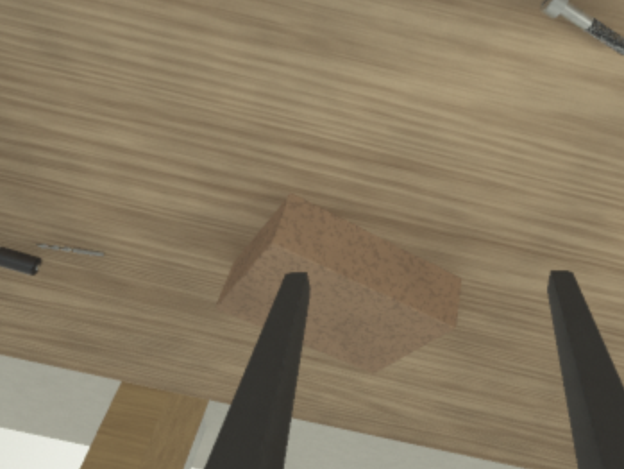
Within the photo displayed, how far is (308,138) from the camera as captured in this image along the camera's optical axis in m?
0.310

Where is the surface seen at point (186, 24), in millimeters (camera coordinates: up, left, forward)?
(93, 54, 272)

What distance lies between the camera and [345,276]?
13.35 inches

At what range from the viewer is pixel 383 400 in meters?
0.570

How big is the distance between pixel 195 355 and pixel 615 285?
384 millimetres

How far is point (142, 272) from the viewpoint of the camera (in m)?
0.475

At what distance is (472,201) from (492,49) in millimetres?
99

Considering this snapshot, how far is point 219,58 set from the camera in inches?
11.13

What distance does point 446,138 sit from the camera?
0.284 meters

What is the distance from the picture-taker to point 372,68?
0.861 feet

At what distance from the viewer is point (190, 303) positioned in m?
0.498

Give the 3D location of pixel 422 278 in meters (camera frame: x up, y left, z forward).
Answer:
(-0.027, -0.068, 0.362)

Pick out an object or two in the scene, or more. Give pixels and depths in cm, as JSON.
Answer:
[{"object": "battery", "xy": [0, 256], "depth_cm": 48.3}, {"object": "bolt", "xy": [581, 18], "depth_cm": 20.6}, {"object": "box", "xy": [351, 287], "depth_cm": 34.5}]
